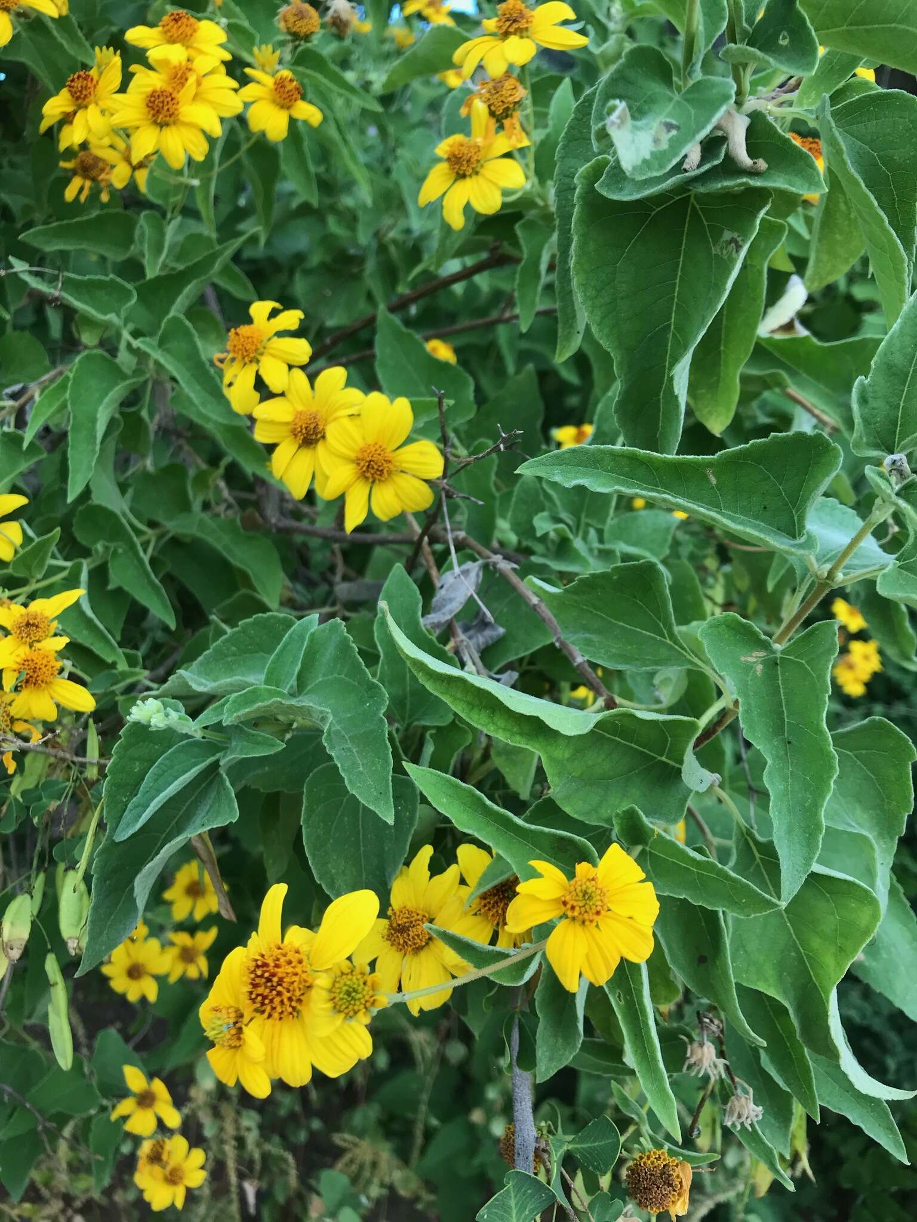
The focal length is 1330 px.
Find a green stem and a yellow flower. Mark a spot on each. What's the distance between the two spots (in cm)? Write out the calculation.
Green stem: at (468, 977), depth ≈ 38.5 cm
Yellow flower: at (296, 975), depth ≈ 38.7 cm
Offset across the image ≈ 5.0 cm
Depth offset = 38.7 - 38.5 = 0.2 cm
Straight-line distance = sqrt(offset across the image^2 + depth offset^2) = sqrt(5.0^2 + 0.2^2) = 5.0 cm
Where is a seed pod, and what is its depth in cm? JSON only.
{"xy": [59, 1013], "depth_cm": 48.2}
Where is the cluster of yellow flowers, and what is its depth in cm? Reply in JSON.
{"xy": [326, 424], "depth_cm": 49.9}
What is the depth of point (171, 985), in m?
0.713
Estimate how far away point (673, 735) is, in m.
0.405
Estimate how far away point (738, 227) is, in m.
0.405
